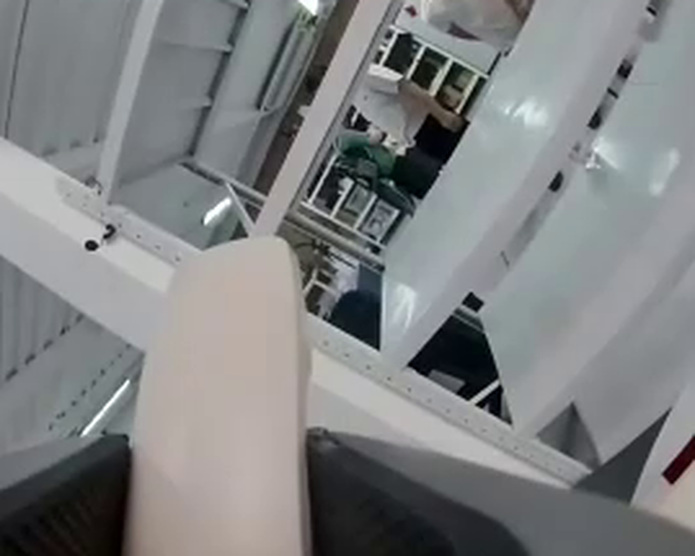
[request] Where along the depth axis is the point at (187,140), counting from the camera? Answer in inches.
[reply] The camera is 48.9 inches from the point at (187,140).
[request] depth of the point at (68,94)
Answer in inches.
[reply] The depth is 64.1 inches.
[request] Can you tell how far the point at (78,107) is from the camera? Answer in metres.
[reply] The point at (78,107) sits about 1.766 metres away.
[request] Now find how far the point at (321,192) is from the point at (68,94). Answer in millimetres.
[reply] About 3908 millimetres apart.
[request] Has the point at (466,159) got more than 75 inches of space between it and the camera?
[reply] no
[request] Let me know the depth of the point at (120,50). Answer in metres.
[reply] The point at (120,50) sits about 1.863 metres away.
